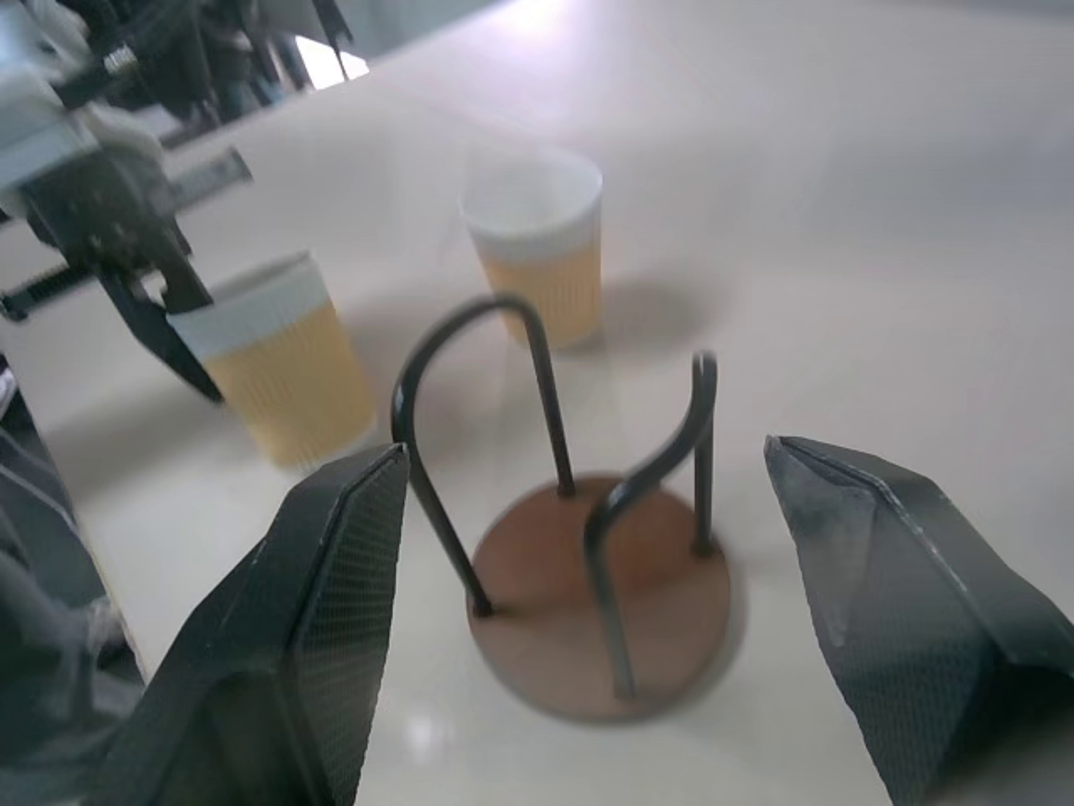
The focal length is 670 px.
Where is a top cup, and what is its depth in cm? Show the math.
Location: (531, 244)
Opposite edges: (476, 247), (599, 249)
Apparent size = √((599 − 476)² + (249 − 247)²) = 123 px
Real size ≈ 6.3 cm
Distance = focal length × real size ÷ apparent size = 670 × 6.3 ÷ 123 = 34.3 cm
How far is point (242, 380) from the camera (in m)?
0.30
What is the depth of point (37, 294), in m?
0.29
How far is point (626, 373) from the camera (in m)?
0.36
